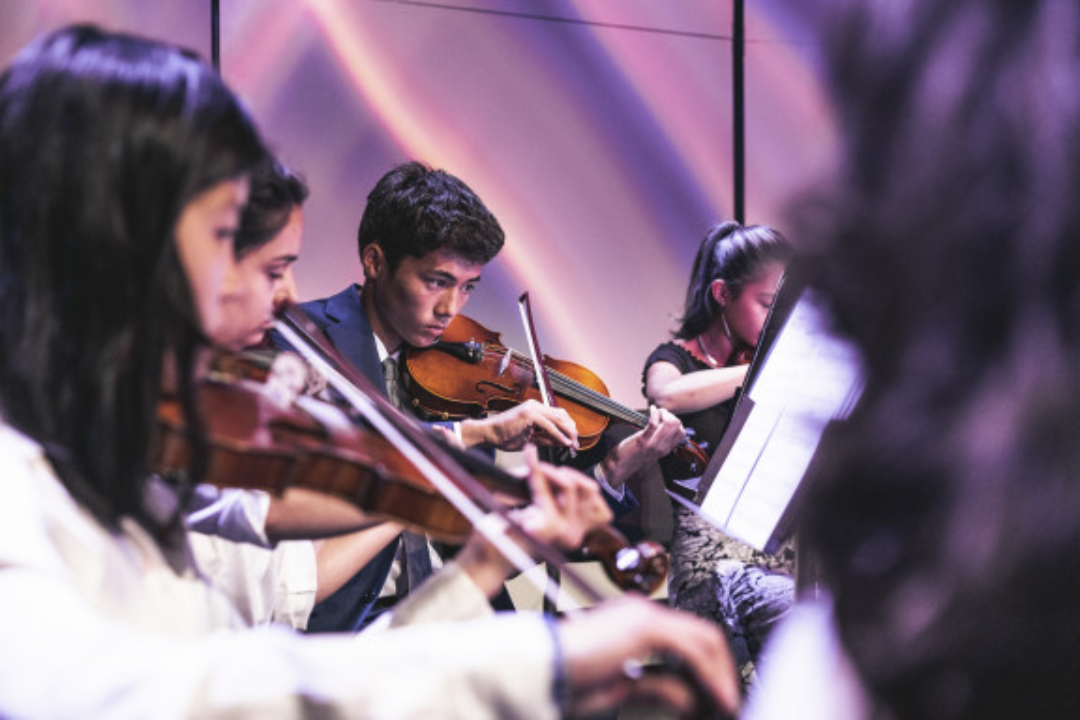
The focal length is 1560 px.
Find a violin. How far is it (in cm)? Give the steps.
Position in the image: (355, 465)
Opposite edges: (160, 405), (666, 567)
Apparent span = sqrt((666 - 160)^2 + (567 - 405)^2) = 531 px
Real span: about 45.5 cm
Depth = focal length * real span / apparent span = 1560 * 45.5 / 531 = 133.7 cm
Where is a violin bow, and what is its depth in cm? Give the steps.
Position in the image: (426, 456)
Opposite edges: (280, 314), (595, 602)
Apparent span = sqrt((595 - 280)^2 + (602 - 314)^2) = 427 px
Real span: about 39.3 cm
Depth = focal length * real span / apparent span = 1560 * 39.3 / 427 = 143.6 cm
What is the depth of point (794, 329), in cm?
173.3
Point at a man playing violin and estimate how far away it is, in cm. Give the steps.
Position in the image: (417, 312)
Opposite edges: (402, 165), (435, 563)
Apparent span = sqrt((435 - 402)^2 + (563 - 165)^2) = 399 px
Real span: about 58.1 cm
Depth = focal length * real span / apparent span = 1560 * 58.1 / 399 = 227.2 cm
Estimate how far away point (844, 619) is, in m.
1.007
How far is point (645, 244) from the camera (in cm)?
318.2
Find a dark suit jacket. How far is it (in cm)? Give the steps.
Position in the image: (364, 360)
Opposite edges: (357, 285), (360, 627)
Apparent span = sqrt((360 - 357)^2 + (627 - 285)^2) = 342 px
Real span: about 45.7 cm
Depth = focal length * real span / apparent span = 1560 * 45.7 / 342 = 208.5 cm
